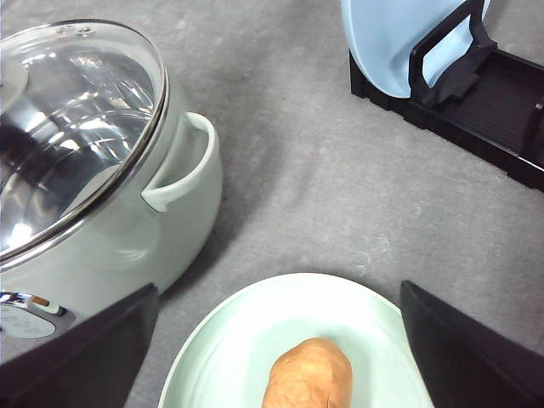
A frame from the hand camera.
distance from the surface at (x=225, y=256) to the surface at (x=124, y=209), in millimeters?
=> Approx. 126 mm.
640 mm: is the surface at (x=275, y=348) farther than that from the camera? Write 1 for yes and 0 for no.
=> 0
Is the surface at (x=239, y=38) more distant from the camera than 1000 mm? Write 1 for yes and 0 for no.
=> 0
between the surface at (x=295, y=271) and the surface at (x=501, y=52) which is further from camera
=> The surface at (x=501, y=52).
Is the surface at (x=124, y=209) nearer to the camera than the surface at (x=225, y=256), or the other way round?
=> The surface at (x=124, y=209).
